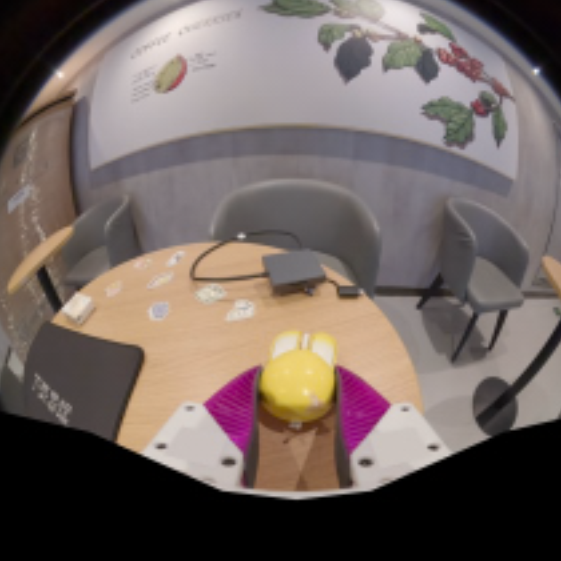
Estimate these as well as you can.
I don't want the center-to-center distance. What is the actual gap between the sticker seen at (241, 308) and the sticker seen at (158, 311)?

Around 7.7 cm

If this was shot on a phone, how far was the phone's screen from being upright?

Around 35°

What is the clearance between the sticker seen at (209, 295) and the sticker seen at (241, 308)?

Around 2.4 cm

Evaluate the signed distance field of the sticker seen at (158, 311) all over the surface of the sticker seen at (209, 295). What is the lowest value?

Around 4.0 cm

